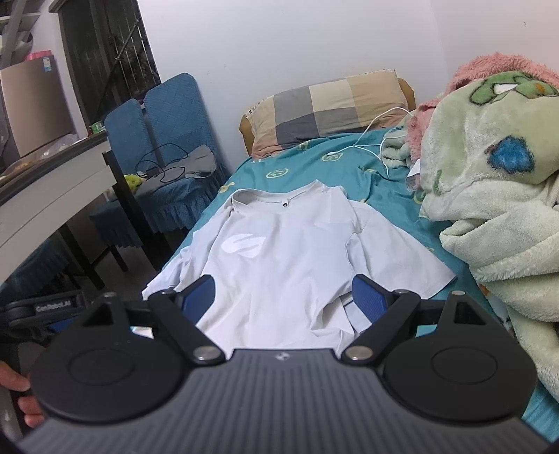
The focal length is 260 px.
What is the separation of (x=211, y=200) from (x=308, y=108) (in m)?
0.621

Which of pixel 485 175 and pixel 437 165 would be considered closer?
pixel 485 175

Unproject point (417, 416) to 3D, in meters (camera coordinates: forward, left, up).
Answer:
(0.034, -0.025, -0.038)

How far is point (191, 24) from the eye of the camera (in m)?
1.069

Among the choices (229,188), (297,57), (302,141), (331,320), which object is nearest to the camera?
(331,320)

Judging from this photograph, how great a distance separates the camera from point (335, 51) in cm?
106.1

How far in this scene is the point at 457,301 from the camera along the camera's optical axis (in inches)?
2.92

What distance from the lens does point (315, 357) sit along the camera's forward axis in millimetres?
55

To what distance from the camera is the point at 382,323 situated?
6.9cm

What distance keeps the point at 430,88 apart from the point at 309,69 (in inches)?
24.75

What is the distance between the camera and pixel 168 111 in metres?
1.299

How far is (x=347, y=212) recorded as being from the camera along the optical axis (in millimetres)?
482

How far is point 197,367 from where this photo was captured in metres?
0.052

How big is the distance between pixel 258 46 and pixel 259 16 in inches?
6.87

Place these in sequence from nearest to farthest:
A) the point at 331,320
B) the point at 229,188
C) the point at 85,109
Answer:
the point at 331,320 < the point at 229,188 < the point at 85,109

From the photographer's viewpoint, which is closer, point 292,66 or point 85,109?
point 292,66

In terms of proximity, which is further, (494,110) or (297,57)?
(297,57)

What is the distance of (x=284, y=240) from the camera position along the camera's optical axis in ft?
1.560

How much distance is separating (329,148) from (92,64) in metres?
1.908

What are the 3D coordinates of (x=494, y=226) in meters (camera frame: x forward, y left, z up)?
(0.188, -0.201, -0.009)

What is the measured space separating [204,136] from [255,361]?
1.452m

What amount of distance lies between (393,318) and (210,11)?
1536 mm

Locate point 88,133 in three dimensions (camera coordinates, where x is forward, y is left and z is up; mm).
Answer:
(1558, 1559, 666)
